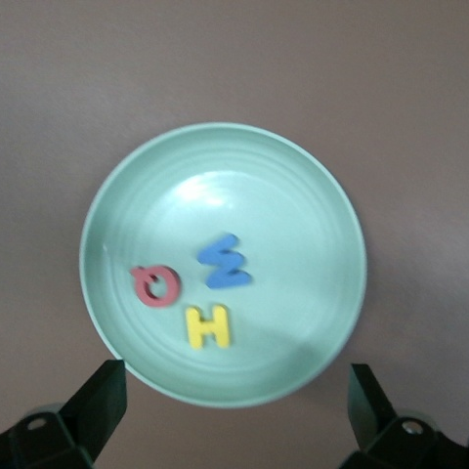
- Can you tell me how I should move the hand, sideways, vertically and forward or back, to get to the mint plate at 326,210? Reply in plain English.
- Shift 2.2 inches right, 2.9 inches up and 4.4 inches forward.
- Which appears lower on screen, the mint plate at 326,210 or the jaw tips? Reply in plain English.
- In the picture, the jaw tips appear lower than the mint plate at 326,210.
